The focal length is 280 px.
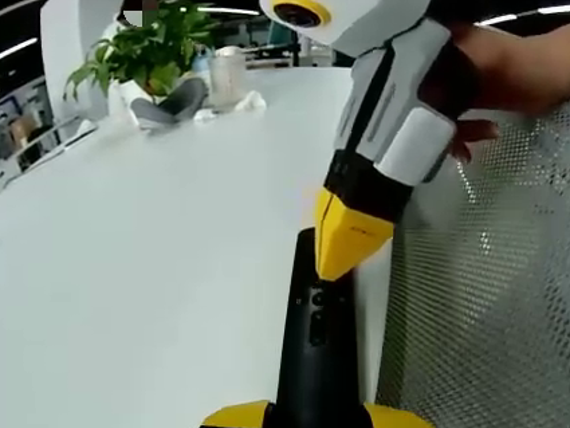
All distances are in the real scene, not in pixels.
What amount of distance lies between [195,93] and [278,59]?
7.092 feet

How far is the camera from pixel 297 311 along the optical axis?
143mm

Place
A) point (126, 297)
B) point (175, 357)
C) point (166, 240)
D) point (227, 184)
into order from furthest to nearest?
1. point (227, 184)
2. point (166, 240)
3. point (126, 297)
4. point (175, 357)

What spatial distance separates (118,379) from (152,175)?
279 millimetres

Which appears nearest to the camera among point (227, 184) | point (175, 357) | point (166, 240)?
point (175, 357)

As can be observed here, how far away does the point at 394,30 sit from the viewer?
93 mm

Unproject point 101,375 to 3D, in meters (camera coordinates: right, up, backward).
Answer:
(-0.120, -0.091, -0.128)

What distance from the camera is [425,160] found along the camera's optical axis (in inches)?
3.70

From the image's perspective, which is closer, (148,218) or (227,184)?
(148,218)

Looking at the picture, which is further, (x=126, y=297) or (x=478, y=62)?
(x=126, y=297)

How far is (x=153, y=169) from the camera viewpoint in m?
0.364

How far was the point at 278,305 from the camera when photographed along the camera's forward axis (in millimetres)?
164

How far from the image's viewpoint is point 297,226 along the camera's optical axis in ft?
0.742

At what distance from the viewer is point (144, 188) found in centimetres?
32.1

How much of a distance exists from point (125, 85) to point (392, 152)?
2.241 ft

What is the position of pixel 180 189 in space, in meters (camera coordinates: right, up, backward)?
(-0.117, 0.030, -0.302)

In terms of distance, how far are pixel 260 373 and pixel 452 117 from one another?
14.6 centimetres

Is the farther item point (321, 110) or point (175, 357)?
point (321, 110)

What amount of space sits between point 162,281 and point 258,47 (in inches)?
66.35

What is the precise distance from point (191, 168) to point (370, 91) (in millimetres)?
273

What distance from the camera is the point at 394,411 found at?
0.078m

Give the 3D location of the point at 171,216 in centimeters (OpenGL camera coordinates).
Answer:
(-11.0, 0.1, -25.9)

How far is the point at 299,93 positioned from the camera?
0.694 m
